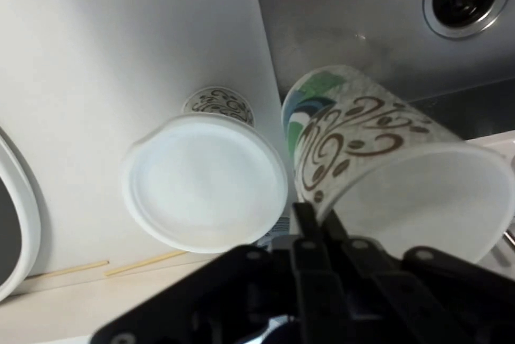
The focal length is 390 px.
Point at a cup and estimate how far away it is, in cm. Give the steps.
Location: (417, 189)
Edges: (282, 112), (498, 240)
Size in the image = √((498 - 282)² + (240 - 112)²) = 251 px
Actual size ≈ 12.8 cm
Depth = focal length × actual size / size in the image = 390 × 12.8 / 251 = 19.9 cm
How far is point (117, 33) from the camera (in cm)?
39.7
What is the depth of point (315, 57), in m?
0.590
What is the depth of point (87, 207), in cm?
53.0
